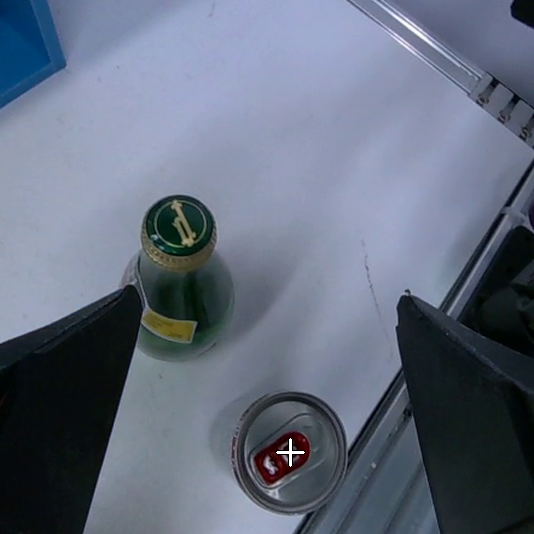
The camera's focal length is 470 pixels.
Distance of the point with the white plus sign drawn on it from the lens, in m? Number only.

0.206

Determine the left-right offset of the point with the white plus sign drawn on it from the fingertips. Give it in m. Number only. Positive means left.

-0.008

